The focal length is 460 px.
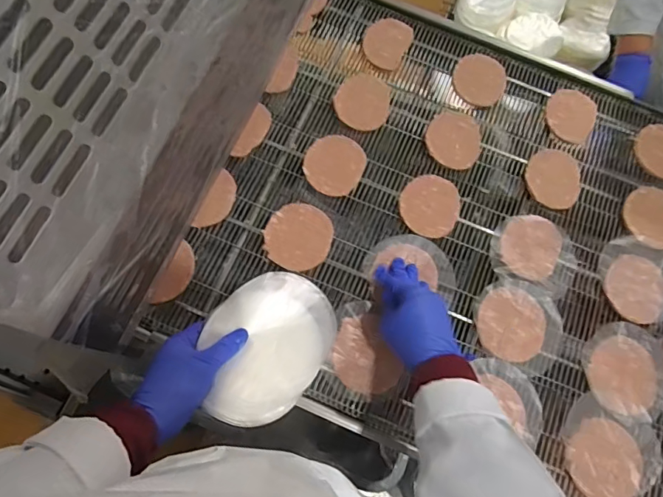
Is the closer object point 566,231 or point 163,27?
point 163,27

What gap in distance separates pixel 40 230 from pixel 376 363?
39.4 centimetres

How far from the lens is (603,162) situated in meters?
0.69

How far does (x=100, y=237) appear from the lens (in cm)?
40.4

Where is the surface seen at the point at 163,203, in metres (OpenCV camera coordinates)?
(-0.176, -0.047, 0.485)

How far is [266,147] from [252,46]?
15.2 centimetres

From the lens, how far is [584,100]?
0.72 m

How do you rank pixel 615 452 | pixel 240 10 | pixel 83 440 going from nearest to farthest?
pixel 83 440, pixel 240 10, pixel 615 452

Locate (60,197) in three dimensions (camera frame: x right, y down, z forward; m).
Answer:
(-0.219, -0.041, 0.373)

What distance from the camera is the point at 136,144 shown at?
41.8 centimetres

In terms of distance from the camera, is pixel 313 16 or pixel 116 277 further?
pixel 313 16

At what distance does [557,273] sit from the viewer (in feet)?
2.07

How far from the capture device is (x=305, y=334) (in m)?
0.51

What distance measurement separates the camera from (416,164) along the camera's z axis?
0.67 meters

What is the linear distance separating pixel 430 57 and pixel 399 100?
0.10 meters

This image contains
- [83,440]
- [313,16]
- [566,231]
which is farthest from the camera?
[313,16]

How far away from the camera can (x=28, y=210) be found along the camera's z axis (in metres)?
0.35

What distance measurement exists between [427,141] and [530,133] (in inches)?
6.30

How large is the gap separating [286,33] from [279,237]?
279mm

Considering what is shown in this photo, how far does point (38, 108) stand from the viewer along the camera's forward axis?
13.74 inches

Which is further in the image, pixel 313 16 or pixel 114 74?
pixel 313 16

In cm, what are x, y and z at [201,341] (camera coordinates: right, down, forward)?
(-13.7, 9.8, 48.8)

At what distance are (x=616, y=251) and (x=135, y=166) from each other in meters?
0.62
